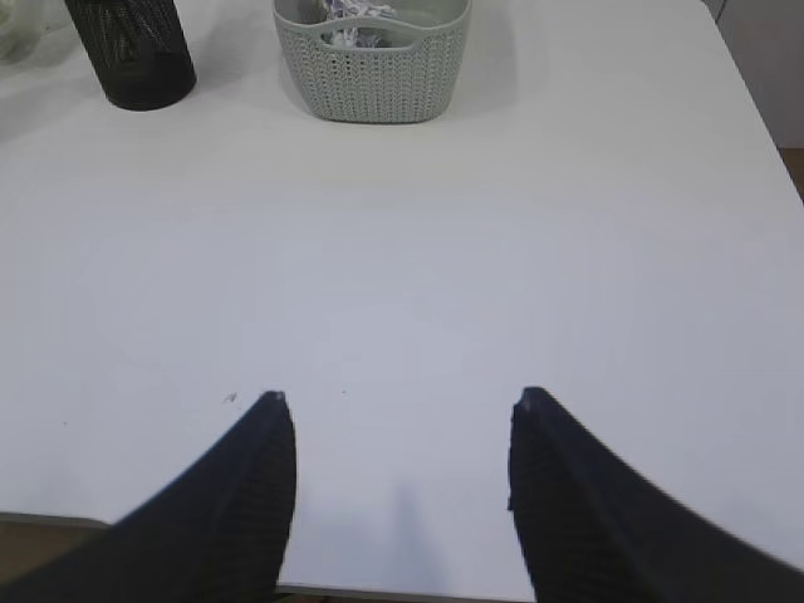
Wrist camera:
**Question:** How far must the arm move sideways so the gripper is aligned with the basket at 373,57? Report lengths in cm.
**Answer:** left by 1.1 cm

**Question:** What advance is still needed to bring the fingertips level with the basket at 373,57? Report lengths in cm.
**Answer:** roughly 38.2 cm

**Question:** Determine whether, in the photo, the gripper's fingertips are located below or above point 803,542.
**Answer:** above

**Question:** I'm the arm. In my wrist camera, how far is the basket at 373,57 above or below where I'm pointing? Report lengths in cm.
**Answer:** up by 3.3 cm

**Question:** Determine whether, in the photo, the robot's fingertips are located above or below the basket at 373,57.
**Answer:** below

